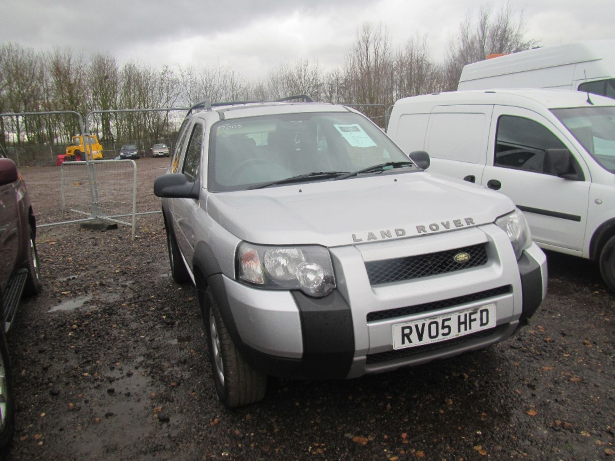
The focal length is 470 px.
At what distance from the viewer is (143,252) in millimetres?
6848

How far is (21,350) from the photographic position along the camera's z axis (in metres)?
3.77

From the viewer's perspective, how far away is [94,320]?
431 cm

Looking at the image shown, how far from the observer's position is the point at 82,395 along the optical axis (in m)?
3.05

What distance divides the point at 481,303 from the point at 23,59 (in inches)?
1601

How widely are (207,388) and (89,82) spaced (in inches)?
1562

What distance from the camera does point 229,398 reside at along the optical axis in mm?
2611

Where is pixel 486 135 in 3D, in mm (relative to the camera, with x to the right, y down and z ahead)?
(1980, -1053, 5254)

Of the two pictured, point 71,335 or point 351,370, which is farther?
point 71,335

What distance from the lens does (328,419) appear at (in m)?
2.64

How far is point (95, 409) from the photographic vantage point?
2.87 m

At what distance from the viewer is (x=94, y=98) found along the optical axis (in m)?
37.4

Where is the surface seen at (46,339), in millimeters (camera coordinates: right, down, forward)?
(-2173, 909, 3951)

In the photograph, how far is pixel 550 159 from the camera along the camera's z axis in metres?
4.31

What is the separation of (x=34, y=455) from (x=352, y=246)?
1.98 meters

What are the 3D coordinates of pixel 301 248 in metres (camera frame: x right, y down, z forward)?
(-0.03, 0.09, 2.27)

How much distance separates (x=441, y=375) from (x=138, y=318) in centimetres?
272

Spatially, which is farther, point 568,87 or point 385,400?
point 568,87

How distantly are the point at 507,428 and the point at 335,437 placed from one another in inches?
35.2

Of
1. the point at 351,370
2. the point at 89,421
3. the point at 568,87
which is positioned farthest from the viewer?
the point at 568,87

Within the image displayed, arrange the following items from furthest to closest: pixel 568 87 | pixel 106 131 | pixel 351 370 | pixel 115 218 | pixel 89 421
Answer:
pixel 106 131
pixel 115 218
pixel 568 87
pixel 89 421
pixel 351 370

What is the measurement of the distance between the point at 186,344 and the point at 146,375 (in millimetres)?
474
